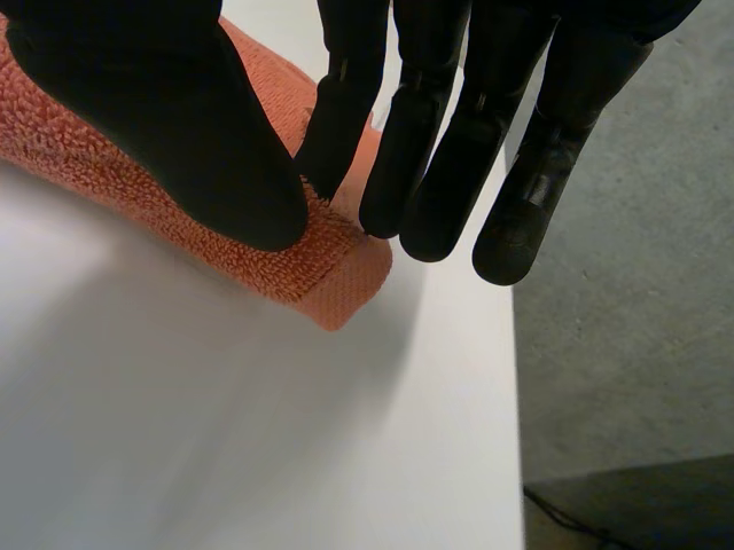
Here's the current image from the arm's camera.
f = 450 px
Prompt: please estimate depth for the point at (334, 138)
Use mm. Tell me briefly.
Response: Looking through the camera, the point at (334, 138) is about 157 mm away.

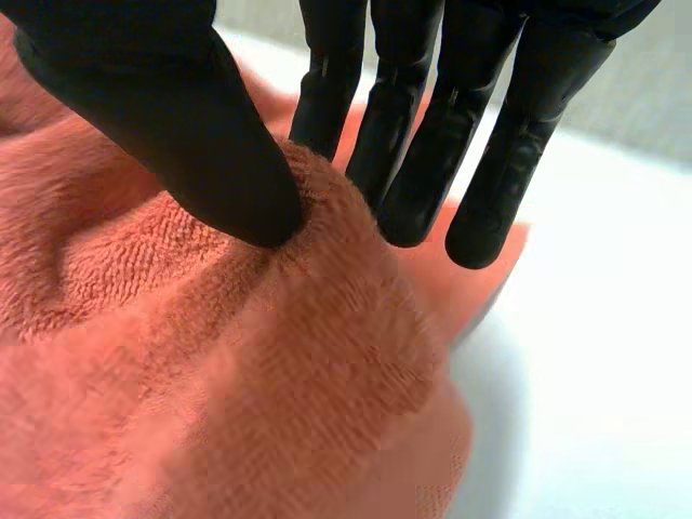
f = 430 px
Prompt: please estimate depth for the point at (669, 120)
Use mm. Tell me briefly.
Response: Looking through the camera, the point at (669, 120) is about 539 mm away.

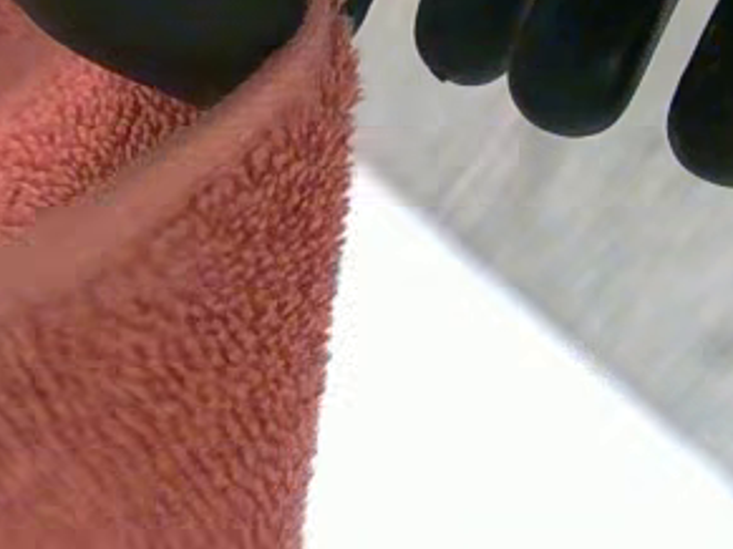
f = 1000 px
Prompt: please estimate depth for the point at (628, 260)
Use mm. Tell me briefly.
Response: Looking through the camera, the point at (628, 260) is about 654 mm away.

